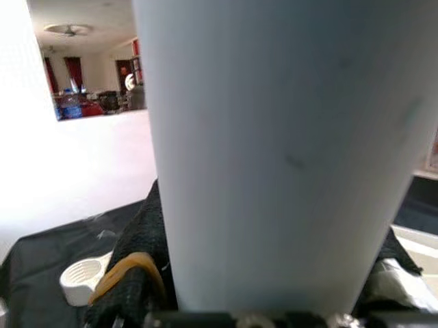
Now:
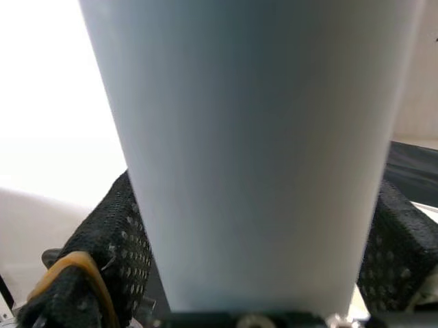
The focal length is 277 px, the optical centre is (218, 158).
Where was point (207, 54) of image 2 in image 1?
out of view
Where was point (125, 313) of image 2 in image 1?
on the gripper
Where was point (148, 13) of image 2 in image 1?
out of view
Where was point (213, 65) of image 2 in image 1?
out of view
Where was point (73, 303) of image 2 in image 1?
on the gripper
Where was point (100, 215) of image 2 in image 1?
on the gripper
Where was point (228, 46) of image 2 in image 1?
out of view
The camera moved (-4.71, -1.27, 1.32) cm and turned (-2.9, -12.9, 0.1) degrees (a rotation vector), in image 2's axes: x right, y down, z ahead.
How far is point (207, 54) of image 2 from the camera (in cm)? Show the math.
In image 1: out of view, so can't triangulate
Depth ~ 4.0 cm
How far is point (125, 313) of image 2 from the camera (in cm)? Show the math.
In image 1: it moves with the camera, so can't triangulate
Depth ~ 6.4 cm
